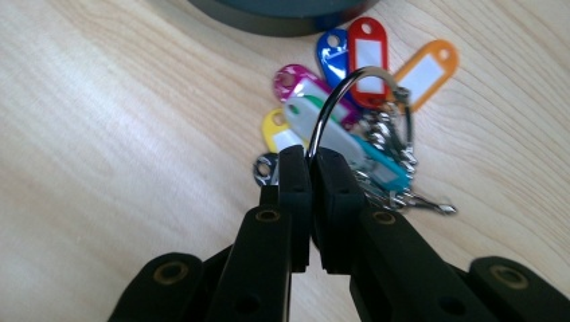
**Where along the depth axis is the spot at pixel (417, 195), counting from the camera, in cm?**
Roughly 16.8 cm

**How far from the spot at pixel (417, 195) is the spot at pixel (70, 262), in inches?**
Roughly 7.8 in

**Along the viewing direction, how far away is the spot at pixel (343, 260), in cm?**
Roughly 8.2 cm

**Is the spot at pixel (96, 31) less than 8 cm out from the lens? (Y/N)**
N

